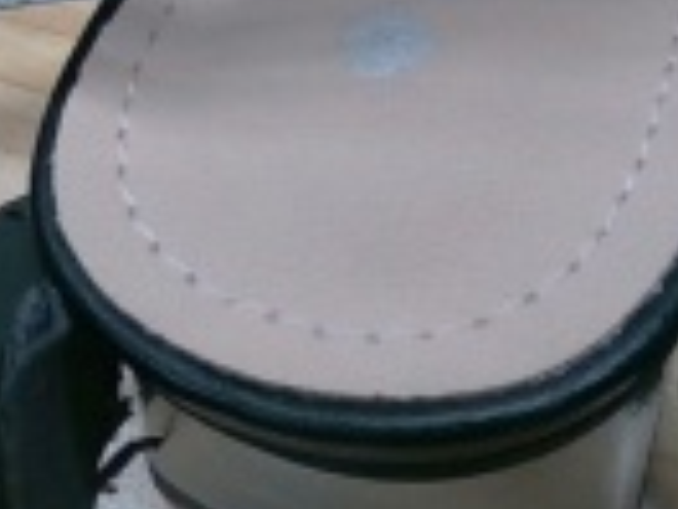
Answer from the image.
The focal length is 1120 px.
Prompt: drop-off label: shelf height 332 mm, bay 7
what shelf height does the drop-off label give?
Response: 332 mm

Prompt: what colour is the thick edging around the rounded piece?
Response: black or very dark

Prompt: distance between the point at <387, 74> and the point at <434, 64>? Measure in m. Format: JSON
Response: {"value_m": 0.003}

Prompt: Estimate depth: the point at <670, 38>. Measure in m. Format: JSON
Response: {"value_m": 0.073}

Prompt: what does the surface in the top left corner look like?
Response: light tan, like wood

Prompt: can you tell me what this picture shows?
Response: it's a blurry close-up of a rounded, pale pinkish-beige surface with a line of stitching, a faint bluish spot and a thick dark rim.

